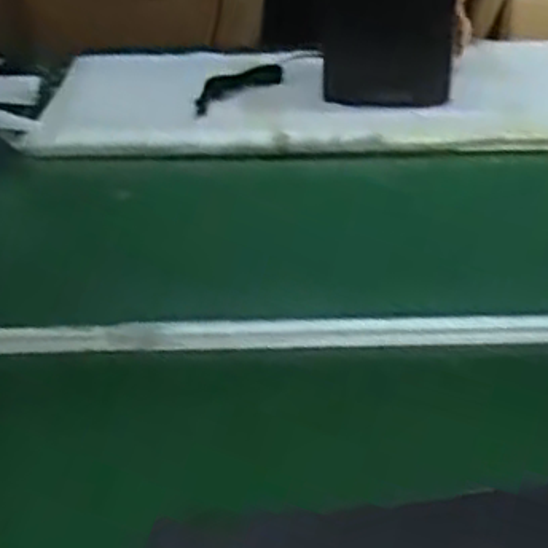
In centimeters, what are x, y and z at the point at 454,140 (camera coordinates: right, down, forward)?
(25.0, -18.4, 132.4)

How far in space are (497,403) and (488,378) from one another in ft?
0.081

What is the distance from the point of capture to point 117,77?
152.2 cm

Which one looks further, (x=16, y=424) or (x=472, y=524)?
(x=16, y=424)

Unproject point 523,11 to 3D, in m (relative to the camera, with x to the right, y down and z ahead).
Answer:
(0.454, -0.477, 1.741)

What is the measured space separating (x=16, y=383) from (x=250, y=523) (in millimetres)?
693

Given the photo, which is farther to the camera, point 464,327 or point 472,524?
point 464,327

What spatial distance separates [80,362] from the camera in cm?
91.6

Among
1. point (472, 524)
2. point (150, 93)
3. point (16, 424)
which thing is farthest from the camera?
point (150, 93)

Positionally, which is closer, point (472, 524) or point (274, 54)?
point (472, 524)

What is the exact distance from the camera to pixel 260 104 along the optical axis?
142.9 cm

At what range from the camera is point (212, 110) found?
140.6 centimetres

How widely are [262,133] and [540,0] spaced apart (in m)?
0.720

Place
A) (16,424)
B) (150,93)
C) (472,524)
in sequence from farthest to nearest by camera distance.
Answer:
(150,93) → (16,424) → (472,524)

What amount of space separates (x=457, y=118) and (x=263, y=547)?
3.954ft

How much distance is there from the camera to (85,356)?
916 mm

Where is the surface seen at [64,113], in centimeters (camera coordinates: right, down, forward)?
(-30.2, -23.1, 138.8)

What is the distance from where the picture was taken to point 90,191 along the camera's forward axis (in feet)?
3.973

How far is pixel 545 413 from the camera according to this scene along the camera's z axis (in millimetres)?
862

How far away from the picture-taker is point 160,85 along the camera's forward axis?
1.485m

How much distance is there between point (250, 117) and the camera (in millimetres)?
1382
